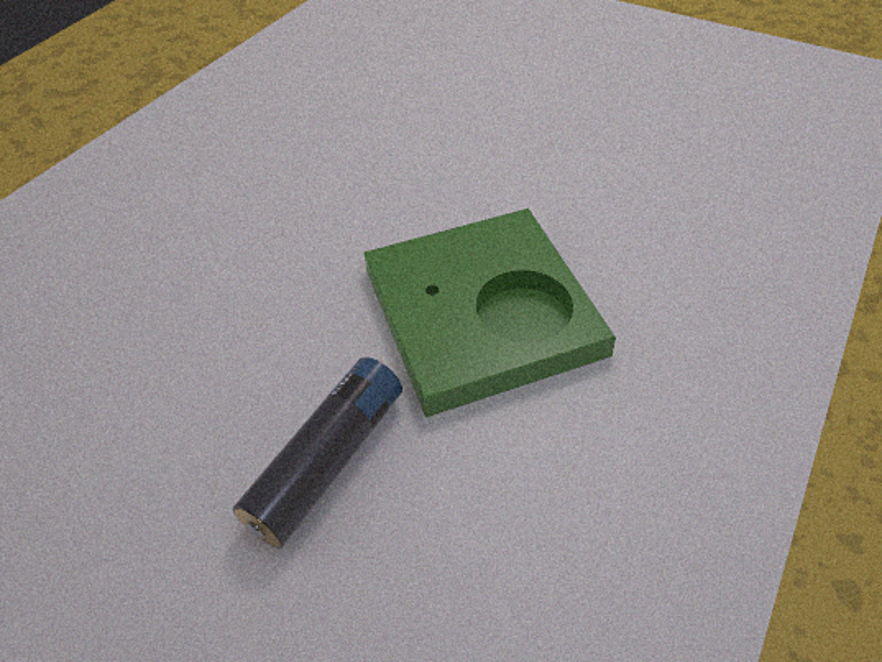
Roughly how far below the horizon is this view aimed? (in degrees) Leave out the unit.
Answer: 50
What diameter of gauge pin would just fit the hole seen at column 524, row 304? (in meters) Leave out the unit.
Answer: 0.040
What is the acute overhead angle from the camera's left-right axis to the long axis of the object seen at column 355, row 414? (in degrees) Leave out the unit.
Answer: 58
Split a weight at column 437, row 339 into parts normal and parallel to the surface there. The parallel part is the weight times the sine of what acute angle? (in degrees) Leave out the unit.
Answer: 0
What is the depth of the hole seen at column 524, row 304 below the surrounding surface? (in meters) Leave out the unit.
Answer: 0.011
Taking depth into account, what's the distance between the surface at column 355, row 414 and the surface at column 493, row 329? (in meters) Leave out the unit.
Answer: 0.075
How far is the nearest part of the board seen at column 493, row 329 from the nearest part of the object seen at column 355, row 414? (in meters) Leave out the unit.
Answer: 0.006
